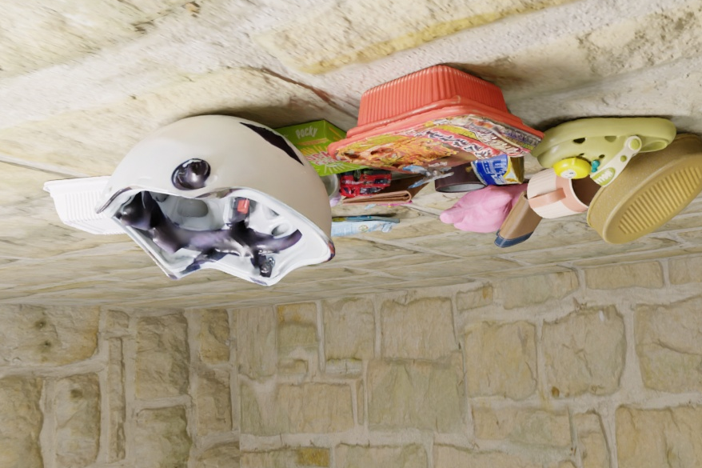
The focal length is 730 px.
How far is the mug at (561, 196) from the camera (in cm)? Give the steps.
Edges: (527, 185), (597, 185)
Actual size parallel to the image plane ~ 10.8 cm
Size in pixels = 597 - 527 = 70 px
Distance = focal length * actual size / size in pixels = 730 * 10.8 / 70 = 112.6 cm
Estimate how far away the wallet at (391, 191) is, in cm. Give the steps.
Edges: (340, 182), (429, 182)
Actual size parallel to the image plane ~ 13.7 cm
Size in pixels = 429 - 340 = 89 px
Distance = focal length * actual size / size in pixels = 730 * 13.7 / 89 = 112.4 cm
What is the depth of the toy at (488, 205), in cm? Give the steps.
Edges: (439, 218), (526, 185)
Actual size parallel to the image plane ~ 16.3 cm
Size in pixels = sqrt((526 - 439)**2 + (218 - 185)**2) = 93 px
Distance = focal length * actual size / size in pixels = 730 * 16.3 / 93 = 127.9 cm
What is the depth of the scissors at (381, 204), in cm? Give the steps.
Edges: (341, 203), (410, 203)
Actual size parallel to the image plane ~ 12.2 cm
Size in pixels = 410 - 341 = 69 px
Distance = focal length * actual size / size in pixels = 730 * 12.2 / 69 = 129.1 cm
